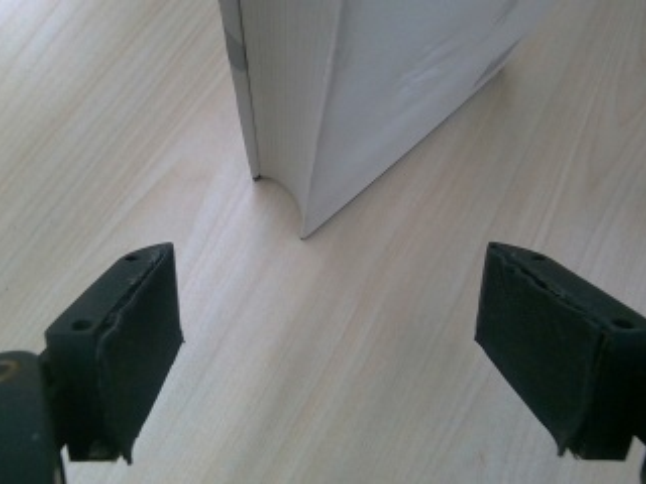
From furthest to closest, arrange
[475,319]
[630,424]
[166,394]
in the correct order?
[475,319] > [166,394] > [630,424]

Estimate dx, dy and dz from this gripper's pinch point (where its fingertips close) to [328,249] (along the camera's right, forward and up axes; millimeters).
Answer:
(2, 97, 4)

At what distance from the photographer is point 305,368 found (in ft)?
0.647

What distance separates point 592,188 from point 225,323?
0.635 ft

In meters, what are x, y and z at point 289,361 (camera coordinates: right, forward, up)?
(-0.015, 0.197, -0.054)

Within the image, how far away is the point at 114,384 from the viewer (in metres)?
0.066

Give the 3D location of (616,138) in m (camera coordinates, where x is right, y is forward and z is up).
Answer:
(0.151, 0.239, 0.054)

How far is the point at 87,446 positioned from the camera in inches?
2.60

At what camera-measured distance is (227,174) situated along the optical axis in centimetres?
21.6

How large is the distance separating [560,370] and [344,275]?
0.135 m

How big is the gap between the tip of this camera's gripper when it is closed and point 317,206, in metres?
0.085

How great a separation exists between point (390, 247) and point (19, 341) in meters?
0.178

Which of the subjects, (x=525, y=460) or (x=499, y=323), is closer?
(x=499, y=323)

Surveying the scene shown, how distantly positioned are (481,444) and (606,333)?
149 millimetres

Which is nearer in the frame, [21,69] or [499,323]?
[499,323]

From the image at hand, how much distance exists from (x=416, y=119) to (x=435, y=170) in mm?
34

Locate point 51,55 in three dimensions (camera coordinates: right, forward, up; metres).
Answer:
(-0.146, 0.224, 0.101)

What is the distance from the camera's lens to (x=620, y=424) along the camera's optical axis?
0.072m

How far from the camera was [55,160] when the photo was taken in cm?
21.0

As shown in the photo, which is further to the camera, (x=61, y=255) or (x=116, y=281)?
(x=61, y=255)

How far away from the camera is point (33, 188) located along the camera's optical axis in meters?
0.205

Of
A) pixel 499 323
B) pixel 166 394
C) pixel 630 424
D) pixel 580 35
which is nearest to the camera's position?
pixel 630 424

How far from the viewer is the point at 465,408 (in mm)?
199

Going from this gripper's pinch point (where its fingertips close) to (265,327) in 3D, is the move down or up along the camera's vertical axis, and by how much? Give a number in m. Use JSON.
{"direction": "down", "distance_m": 0.032}

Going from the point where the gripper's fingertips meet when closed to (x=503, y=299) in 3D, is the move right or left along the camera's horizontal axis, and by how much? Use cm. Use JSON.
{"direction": "right", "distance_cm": 3.7}

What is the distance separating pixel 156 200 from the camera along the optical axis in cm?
21.0

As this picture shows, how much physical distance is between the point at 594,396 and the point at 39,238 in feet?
0.727
